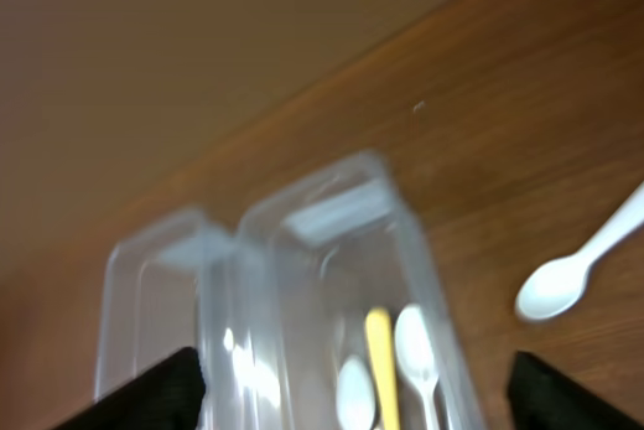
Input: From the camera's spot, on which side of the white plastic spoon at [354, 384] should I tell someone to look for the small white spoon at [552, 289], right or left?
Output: Right.
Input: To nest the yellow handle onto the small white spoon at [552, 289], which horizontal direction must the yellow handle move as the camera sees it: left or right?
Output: Right.
